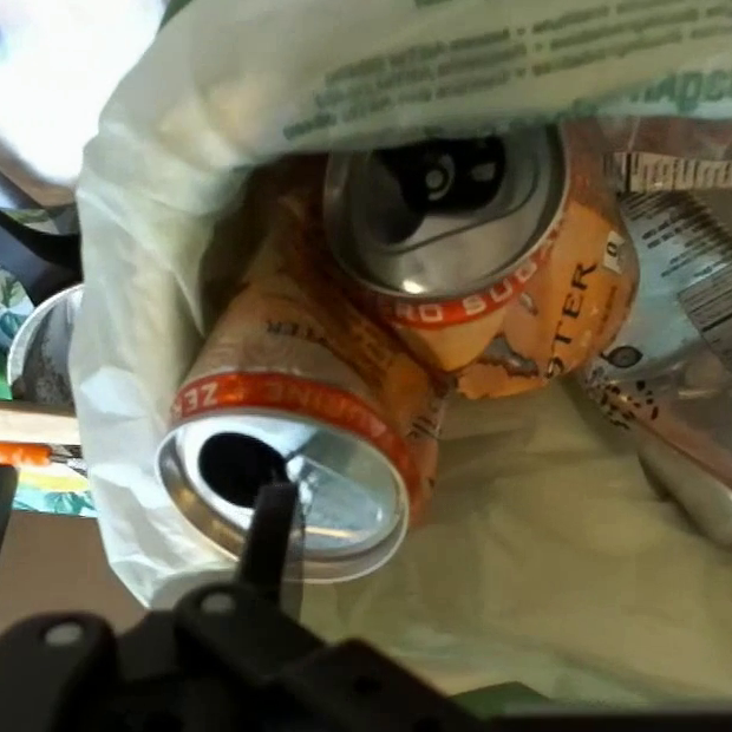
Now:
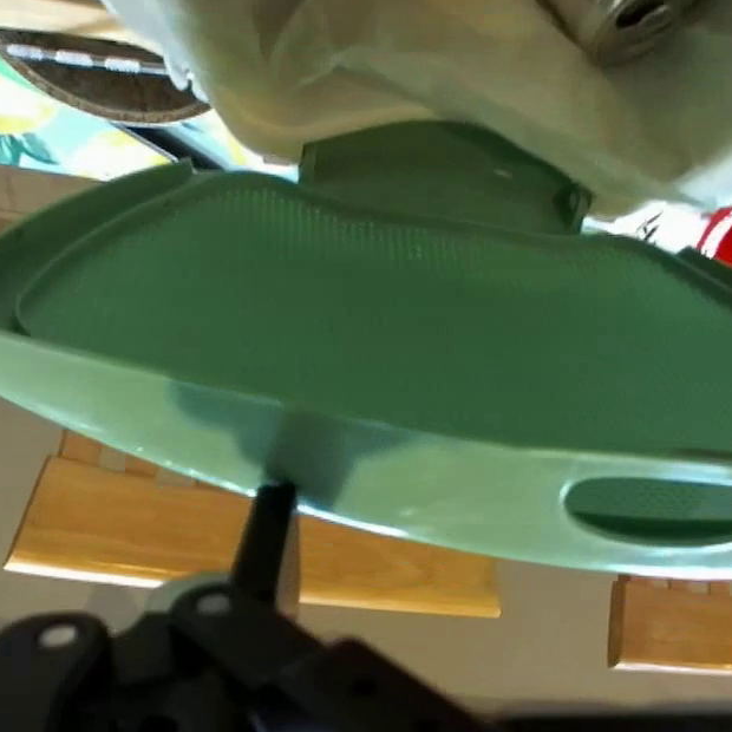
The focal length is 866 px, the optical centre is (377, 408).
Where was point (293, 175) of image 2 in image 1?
hidden
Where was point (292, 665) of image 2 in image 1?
on the gripper
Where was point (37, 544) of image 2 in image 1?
out of view
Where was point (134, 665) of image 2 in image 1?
on the gripper
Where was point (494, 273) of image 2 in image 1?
out of view
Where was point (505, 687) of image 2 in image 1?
out of view
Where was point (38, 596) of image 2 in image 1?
out of view
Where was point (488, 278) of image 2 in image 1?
out of view
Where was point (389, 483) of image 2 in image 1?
out of view
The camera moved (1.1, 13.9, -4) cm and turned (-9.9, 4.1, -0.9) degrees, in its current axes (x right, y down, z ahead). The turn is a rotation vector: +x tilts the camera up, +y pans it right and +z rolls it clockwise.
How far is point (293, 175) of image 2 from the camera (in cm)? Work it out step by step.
Match in image 1: hidden, so can't triangulate
Depth: about 32.3 cm
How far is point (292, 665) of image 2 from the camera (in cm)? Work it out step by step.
Match in image 1: it moves with the camera, so can't triangulate
Depth: about 9.6 cm
